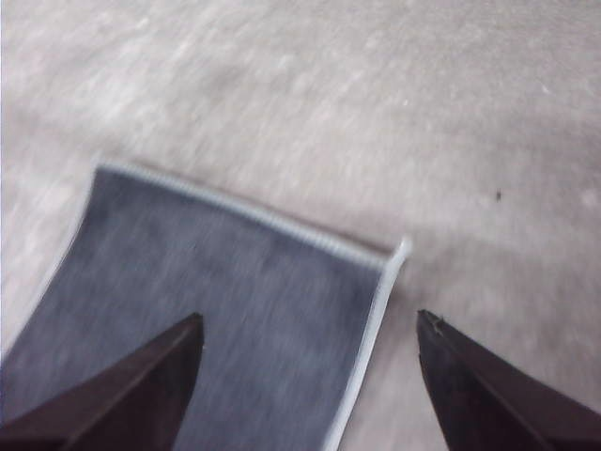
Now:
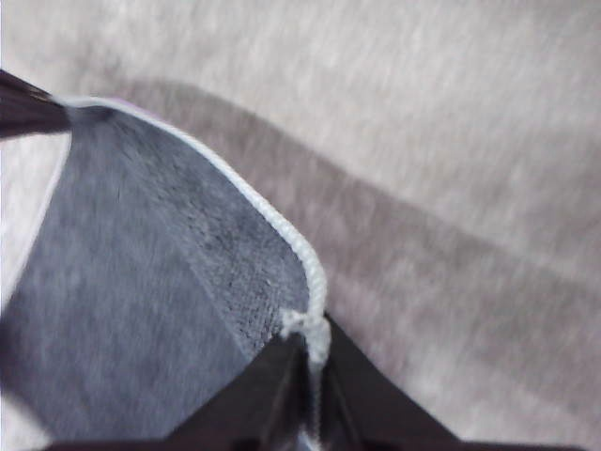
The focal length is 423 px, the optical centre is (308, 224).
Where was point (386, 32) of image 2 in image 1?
[327, 167]
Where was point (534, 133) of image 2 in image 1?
[414, 222]
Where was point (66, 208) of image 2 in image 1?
[66, 293]
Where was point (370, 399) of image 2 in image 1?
on the gripper
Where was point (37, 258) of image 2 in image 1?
[28, 339]
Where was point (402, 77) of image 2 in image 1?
[337, 192]
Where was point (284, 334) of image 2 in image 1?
on the gripper
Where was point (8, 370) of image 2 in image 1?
out of view
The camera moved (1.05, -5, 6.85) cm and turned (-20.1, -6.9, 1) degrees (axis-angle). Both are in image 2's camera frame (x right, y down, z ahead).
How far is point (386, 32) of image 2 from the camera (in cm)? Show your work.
Match in image 1: (327, 167)
Lens distortion: small
Corrected for the turn = (327, 167) rotated by (20.1, 6.9, -1) degrees = (382, -2)
Shift in y = -2 - 32 = -34 px
Pixels from centre = -2 - 224 = -226 px
Depth = (focal length * move down - pixels from centre * move ahead) / shift = (423 * (-5) - (-226) * 6.85) / (-34) = (-2115 - (-1548.1)) / (-34) = -566.9 / (-34) = 16.7 cm
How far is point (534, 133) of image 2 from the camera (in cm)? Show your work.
Match in image 1: (414, 222)
Lens distortion: small
Corrected for the turn = (414, 222) rotated by (20.1, 6.9, -1) degrees = (479, 61)
Shift in y = 61 - 133 = -72 px
Pixels from centre = 61 - 224 = -163 px
Depth = (focal length * move down - pixels from centre * move ahead) / shift = (423 * (-5) - (-163) * 6.85) / (-72) = (-2115 - (-1116.55)) / (-72) = -998.45 / (-72) = 13.9 cm
